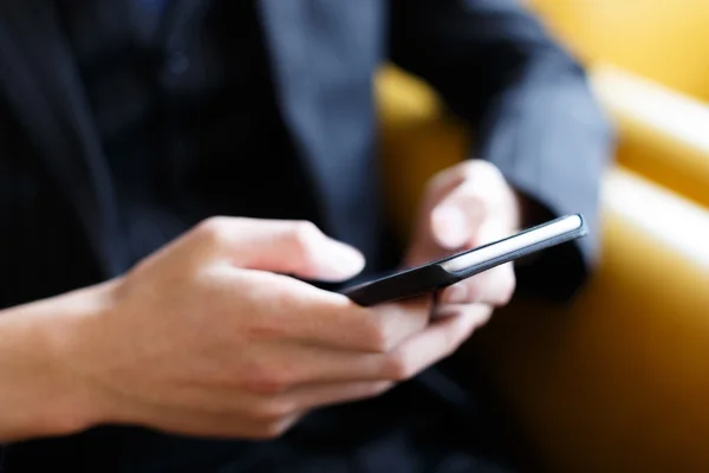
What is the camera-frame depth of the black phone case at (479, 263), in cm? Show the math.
Edge pixels: (353, 302), (585, 226)
Physical span across the view ~ 11.0 cm
Span in pixels = sqrt((585 - 353)**2 + (302 - 226)**2) = 244 px
Focal length ~ 820 px
Distance = focal length * physical span / span in pixels = 820 * 11.0 / 244 = 37.0 cm
